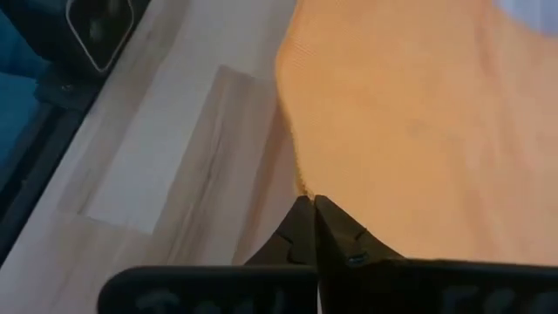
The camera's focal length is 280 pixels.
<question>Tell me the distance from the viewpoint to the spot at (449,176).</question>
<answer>The camera is separated from the spot at (449,176) by 0.212 m.</answer>
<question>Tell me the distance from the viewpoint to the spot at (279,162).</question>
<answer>The camera is separated from the spot at (279,162) by 0.175 m.</answer>
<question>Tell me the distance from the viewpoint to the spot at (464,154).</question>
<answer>The camera is separated from the spot at (464,154) by 0.223 m.</answer>
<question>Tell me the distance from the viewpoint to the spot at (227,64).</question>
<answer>The camera is separated from the spot at (227,64) by 0.184 m.</answer>
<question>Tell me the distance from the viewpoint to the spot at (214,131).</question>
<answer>The camera is separated from the spot at (214,131) by 0.168 m.</answer>
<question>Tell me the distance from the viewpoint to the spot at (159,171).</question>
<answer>The camera is separated from the spot at (159,171) by 0.152 m.</answer>
